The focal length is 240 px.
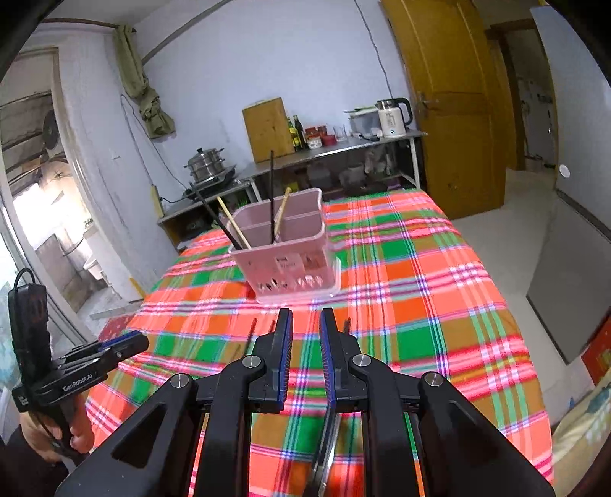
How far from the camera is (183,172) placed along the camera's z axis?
169.6 cm

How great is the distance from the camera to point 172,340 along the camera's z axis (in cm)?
37.0

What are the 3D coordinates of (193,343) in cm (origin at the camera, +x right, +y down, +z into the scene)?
(-19.2, 15.1, 35.5)

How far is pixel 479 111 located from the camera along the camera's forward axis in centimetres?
108.1

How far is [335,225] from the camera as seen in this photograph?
1.740 ft

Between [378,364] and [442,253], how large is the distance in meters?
0.34

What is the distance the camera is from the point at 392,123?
1.13 meters

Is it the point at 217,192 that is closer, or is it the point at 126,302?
the point at 217,192

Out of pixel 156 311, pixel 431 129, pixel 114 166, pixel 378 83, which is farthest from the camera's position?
pixel 378 83

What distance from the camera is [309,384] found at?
25.1 centimetres

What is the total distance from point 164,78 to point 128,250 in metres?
1.41

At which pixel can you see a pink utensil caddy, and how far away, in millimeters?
(289,263), 338 millimeters

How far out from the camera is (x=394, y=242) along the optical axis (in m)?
0.41

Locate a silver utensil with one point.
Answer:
(328, 436)

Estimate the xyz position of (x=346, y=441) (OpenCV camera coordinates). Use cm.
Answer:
(4.2, 18.5, 17.9)

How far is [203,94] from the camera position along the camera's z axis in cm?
137.9

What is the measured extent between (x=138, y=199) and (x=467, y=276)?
1.69m

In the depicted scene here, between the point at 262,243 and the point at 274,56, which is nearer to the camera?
the point at 262,243

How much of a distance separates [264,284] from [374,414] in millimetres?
333
